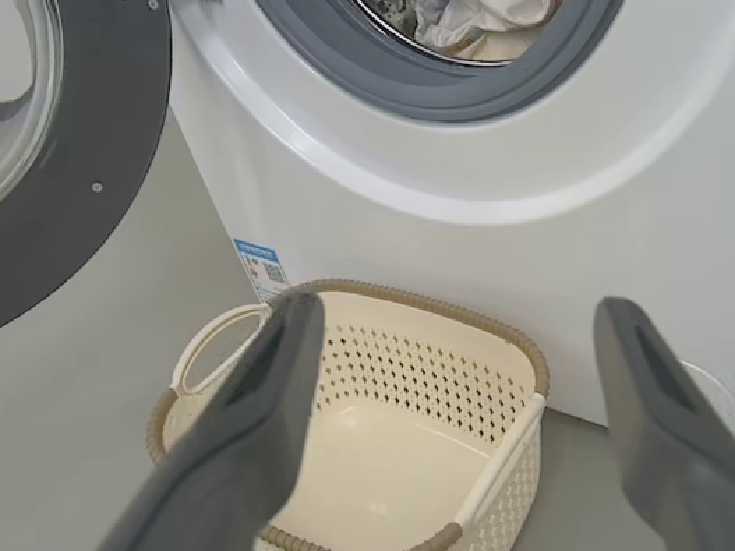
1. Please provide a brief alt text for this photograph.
An empty laundry basket sits before an open front-loading machine with fabric inside.
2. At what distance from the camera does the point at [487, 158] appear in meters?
0.476 m
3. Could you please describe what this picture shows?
The picture shows a white front-loading machine with its round door open and fabric in its drum, an empty cream basket with a tan rim below, and two grey gripper fingers in the foreground.
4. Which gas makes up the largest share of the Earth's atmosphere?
Nitrogen
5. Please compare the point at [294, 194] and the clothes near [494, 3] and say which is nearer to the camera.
The clothes near [494, 3]
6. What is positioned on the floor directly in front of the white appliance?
A cream basket
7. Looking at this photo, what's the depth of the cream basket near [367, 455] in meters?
0.634 m
